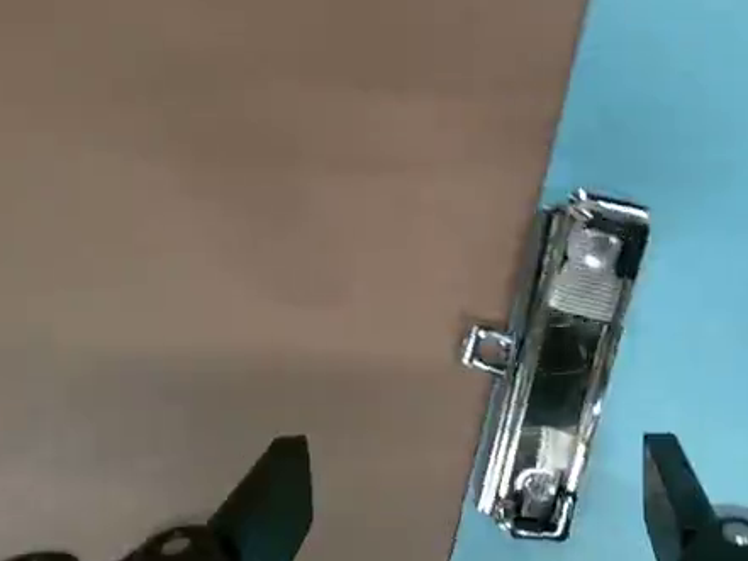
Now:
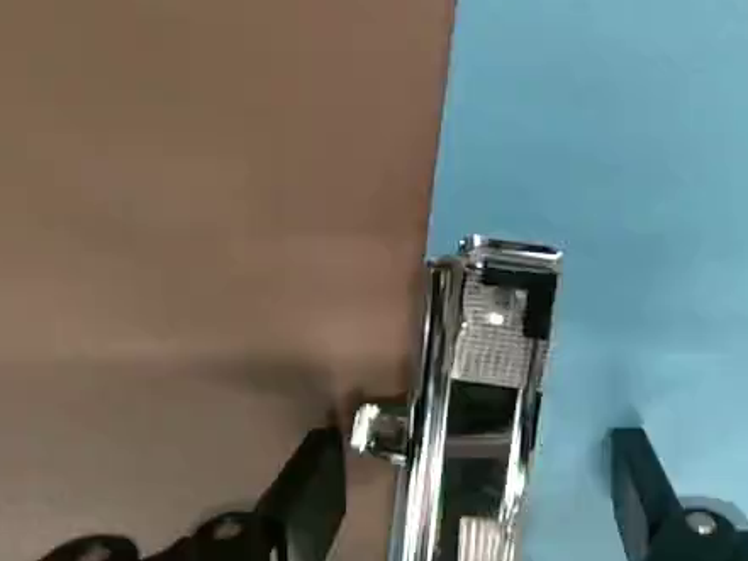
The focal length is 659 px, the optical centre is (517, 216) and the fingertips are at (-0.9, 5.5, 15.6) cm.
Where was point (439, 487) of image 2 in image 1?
[527, 400]
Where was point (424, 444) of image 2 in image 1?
[521, 358]
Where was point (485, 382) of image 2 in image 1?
[578, 313]
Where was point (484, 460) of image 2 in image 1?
[567, 381]
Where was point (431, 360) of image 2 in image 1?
[535, 290]
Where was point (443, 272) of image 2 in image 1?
[555, 215]
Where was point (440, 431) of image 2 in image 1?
[535, 350]
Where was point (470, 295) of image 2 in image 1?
[574, 238]
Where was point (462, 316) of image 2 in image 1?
[566, 253]
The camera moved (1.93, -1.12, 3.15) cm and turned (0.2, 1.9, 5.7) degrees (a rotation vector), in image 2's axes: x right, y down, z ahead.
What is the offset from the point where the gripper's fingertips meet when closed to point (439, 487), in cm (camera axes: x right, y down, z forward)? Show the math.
In image 1: (527, 400)
Lens distortion: small
Corrected for the turn = (527, 400) rotated by (-0.2, -1.9, -5.7) degrees = (524, 402)
Disparity in x = 524 - 439 = 85 px
Pixels from centre = 524 - 517 = 7 px
Depth = (focal length × move right - pixels from centre × move ahead) / disparity = (659 × 1.93 - 7 × 3.15) / 85 = (1271.87 - 22.05) / 85 = 1249.82 / 85 = 14.7 cm
Right of the camera = (x - centre x) × depth / focal length = (439 - 517) × 14.7 / 659 = -1.7 cm
Down from the camera = (y - centre y) × depth / focal length = (487 - 216) × 14.7 / 659 = 6.0 cm
Offset = (right, down, depth) - fingertips = (-1.7, 6.0, 14.7) - (-0.9, 5.5, 15.6) = (-0.8, 0.5, -0.9) cm
Between the fingers? yes
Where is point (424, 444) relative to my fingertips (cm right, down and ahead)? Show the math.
In image 1: (521, 358)
Lens distortion: small
Corrected for the turn = (521, 358) rotated by (-0.2, -1.9, -5.7) degrees = (513, 360)
Disparity in x = 513 - 424 = 89 px
Pixels from centre = 513 - 517 = -4 px
Depth = (focal length × move right - pixels from centre × move ahead) / disparity = (659 × 1.93 - (-4) × 3.15) / 89 = (1271.87 - (-12.6)) / 89 = 1284.47 / 89 = 14.4 cm
Right of the camera = (x - centre x) × depth / focal length = (424 - 517) × 14.4 / 659 = -2.0 cm
Down from the camera = (y - centre y) × depth / focal length = (444 - 216) × 14.4 / 659 = 5.0 cm
Offset = (right, down, depth) - fingertips = (-2.0, 5.0, 14.4) - (-0.9, 5.5, 15.6) = (-1.1, -0.5, -1.2) cm
Between the fingers? yes
